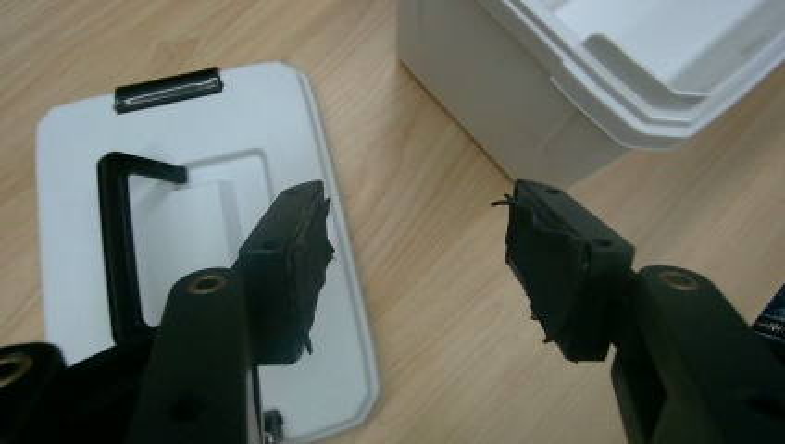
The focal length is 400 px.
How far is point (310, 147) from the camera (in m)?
0.256
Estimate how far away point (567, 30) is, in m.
0.153
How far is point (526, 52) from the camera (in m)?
0.175
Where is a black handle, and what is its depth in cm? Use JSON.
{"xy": [115, 250], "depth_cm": 17.8}
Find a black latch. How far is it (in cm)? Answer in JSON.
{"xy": [167, 87], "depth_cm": 25.9}
